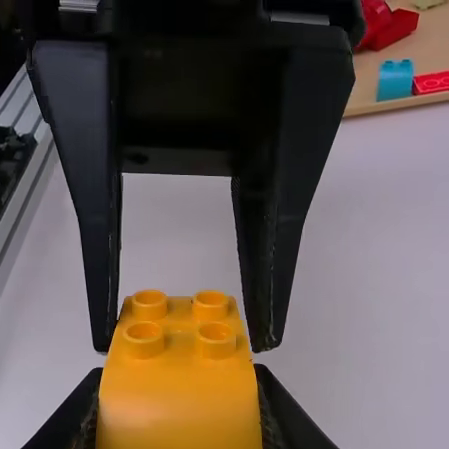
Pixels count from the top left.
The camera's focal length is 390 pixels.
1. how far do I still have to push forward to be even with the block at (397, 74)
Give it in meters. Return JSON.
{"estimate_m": 0.373}
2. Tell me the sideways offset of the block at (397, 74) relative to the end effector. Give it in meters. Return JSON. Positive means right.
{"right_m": 0.227}
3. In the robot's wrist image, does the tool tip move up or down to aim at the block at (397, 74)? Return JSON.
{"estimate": "up"}
